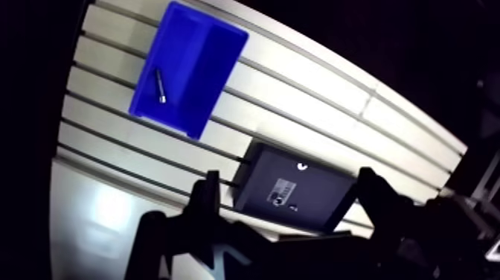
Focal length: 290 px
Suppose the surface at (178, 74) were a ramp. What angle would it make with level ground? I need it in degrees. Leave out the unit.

2

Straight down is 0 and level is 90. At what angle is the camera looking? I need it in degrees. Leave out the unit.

24

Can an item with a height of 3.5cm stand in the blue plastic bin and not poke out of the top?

yes

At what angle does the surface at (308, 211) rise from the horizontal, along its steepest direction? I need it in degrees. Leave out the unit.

0

